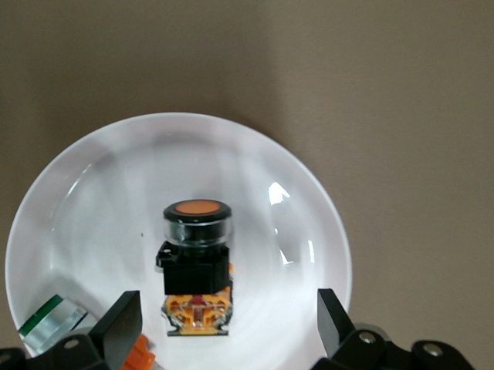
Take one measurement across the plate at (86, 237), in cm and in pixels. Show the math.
Real size ≈ 17.7 cm
Edge pixels: (8, 241), (346, 241)
Size in pixels = 346 − 8 = 338 px
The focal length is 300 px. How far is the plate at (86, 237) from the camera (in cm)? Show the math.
Distance = focal length × real size / size in pixels = 300 × 17.7 / 338 = 15.7 cm
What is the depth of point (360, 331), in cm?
10.6
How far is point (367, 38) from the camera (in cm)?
16.3
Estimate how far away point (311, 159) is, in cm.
17.3
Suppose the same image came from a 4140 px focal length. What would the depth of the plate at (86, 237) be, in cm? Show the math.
Distance = focal length × real size / size in pixels = 4140 × 17.7 / 338 = 216.8 cm
